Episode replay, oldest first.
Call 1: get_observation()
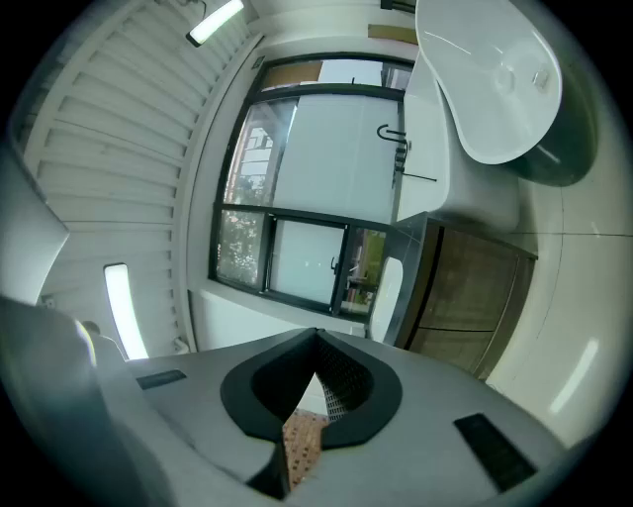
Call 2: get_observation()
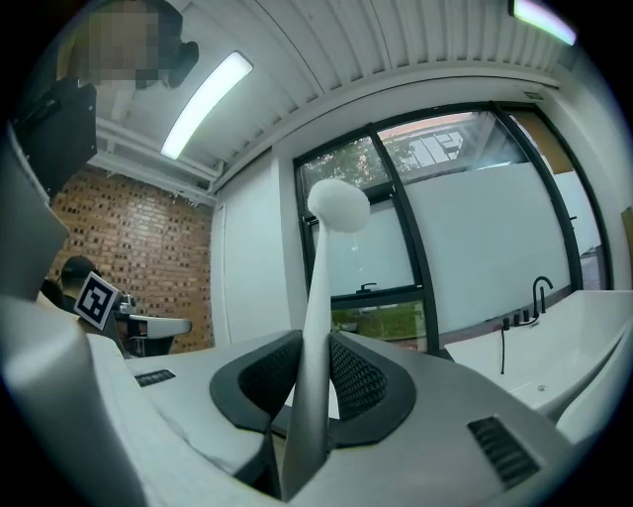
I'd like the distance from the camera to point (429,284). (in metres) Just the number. 1.05
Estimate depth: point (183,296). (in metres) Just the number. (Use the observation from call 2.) 1.73
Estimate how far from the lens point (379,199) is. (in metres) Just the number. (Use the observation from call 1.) 1.62
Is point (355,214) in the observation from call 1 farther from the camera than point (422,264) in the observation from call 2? yes
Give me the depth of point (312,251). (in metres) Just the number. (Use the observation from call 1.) 1.83
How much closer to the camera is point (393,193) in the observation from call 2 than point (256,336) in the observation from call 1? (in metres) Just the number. 0.35
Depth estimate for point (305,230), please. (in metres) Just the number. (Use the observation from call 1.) 1.83
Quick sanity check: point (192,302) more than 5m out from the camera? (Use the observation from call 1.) no
